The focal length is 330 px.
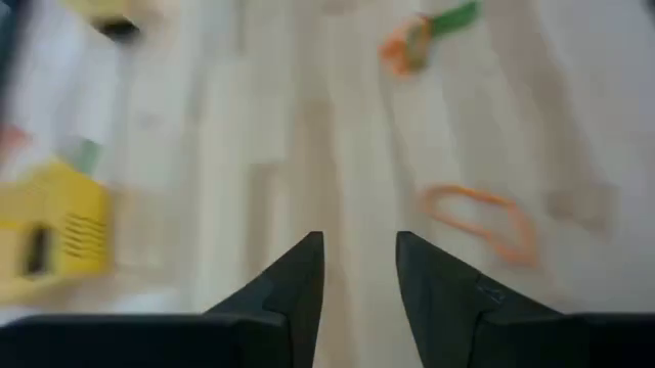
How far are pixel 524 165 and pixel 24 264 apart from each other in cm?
45.5

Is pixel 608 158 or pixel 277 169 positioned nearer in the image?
pixel 608 158

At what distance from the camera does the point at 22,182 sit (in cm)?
31.3

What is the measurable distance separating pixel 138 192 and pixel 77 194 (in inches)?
1.96

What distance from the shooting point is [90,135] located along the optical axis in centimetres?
38.4

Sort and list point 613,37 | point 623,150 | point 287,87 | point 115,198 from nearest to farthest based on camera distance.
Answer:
1. point 623,150
2. point 613,37
3. point 287,87
4. point 115,198

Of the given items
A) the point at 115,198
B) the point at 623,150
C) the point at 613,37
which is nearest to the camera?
the point at 623,150

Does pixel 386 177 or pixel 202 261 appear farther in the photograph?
pixel 202 261

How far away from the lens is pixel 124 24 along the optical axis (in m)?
0.41

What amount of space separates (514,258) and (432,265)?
6.23 inches

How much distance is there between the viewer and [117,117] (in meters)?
0.38

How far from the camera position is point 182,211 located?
1.000 feet

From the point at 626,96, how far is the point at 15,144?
0.64m

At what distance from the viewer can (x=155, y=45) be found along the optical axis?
1.296ft

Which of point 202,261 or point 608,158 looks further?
point 202,261

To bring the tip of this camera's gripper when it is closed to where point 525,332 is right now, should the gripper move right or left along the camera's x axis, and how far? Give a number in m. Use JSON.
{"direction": "right", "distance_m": 0.017}

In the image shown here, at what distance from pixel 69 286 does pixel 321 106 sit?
304 millimetres

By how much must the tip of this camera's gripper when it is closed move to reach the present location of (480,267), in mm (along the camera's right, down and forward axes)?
(86, 33, 102)

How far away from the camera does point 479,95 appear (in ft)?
0.80

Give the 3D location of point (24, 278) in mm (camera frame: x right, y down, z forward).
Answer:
(-298, 89, 319)

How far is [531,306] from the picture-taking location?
61 mm

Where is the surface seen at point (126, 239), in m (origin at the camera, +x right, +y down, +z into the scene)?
(-0.197, 0.051, 0.317)

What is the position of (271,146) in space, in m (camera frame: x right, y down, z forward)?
(-0.052, -0.036, 0.293)

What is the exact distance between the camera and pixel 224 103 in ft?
1.08

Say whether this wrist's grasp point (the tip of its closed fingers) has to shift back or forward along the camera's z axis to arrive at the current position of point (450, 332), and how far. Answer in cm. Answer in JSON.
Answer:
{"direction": "back", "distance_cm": 4.1}

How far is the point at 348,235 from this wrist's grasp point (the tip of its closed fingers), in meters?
0.14

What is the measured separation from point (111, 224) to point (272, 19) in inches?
10.45
